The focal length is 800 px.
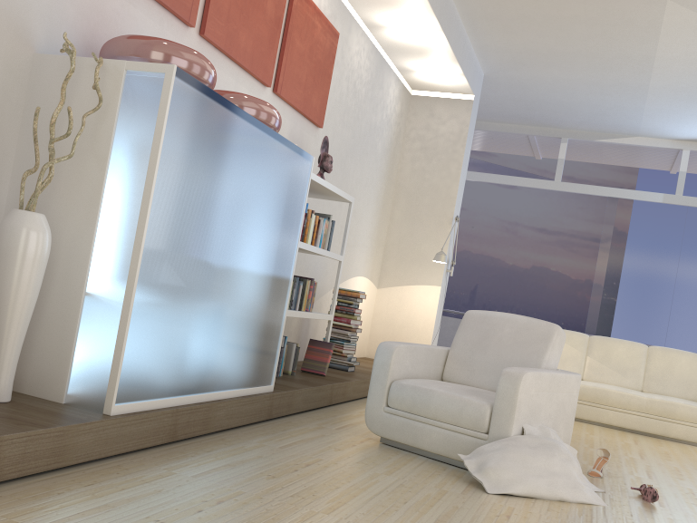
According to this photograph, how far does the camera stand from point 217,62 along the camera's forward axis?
485 cm

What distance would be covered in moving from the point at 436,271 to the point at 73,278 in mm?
6091

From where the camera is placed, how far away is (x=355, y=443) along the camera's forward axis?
4392 mm

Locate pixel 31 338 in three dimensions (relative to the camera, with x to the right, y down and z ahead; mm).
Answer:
(-1289, 313, 3212)

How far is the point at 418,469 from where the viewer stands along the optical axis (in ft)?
13.1

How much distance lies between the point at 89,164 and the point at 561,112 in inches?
324

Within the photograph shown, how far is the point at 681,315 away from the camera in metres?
10.6

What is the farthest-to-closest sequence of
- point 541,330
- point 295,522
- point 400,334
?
point 400,334 → point 541,330 → point 295,522

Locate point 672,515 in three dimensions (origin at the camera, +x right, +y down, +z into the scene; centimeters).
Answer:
(160, 126, 403)

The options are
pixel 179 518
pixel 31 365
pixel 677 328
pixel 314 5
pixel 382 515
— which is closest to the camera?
pixel 179 518

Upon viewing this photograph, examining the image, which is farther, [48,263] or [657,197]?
[657,197]

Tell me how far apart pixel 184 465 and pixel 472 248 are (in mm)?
13615

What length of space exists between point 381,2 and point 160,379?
14.3 feet

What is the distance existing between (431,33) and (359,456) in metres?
4.45

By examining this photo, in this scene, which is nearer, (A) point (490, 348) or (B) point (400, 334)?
(A) point (490, 348)

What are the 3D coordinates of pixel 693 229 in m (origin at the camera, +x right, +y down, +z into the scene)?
(4.47, -0.41, 10.63)

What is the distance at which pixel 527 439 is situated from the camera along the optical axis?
4066mm

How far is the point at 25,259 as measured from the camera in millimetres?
2921

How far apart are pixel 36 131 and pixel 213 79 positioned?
0.91m

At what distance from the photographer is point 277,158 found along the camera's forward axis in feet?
13.9

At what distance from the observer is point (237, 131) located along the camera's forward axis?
3740 mm

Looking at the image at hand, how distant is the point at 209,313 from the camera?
12.3 ft

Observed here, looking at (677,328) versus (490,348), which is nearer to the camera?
(490,348)
